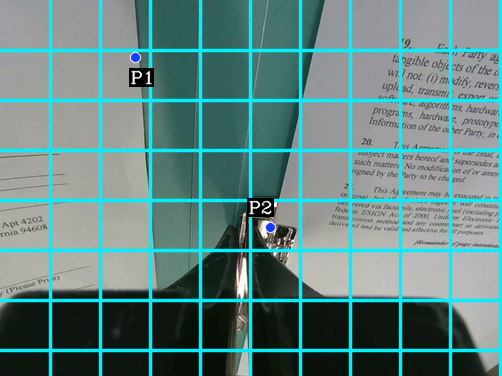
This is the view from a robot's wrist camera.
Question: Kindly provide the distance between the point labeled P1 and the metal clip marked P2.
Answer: A straight line from the point labeled P1 to the metal clip marked P2 would be 92 mm long.

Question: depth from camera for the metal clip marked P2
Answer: Relative to the camera, the metal clip marked P2 sits at a depth of 148 mm.

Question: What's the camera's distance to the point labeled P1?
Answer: By my estimate, the point labeled P1 is 105 mm from the camera.

